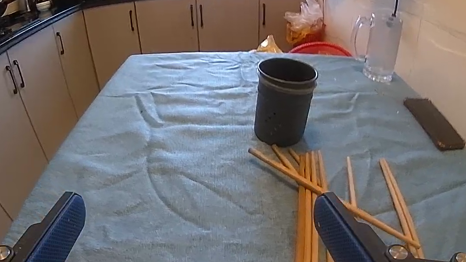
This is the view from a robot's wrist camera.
If the dark phone gets towed away from the middle of the image, which side goes last, right or left?
left
If this photo were rotated 180 degrees, would the dark phone end up left of centre?
yes
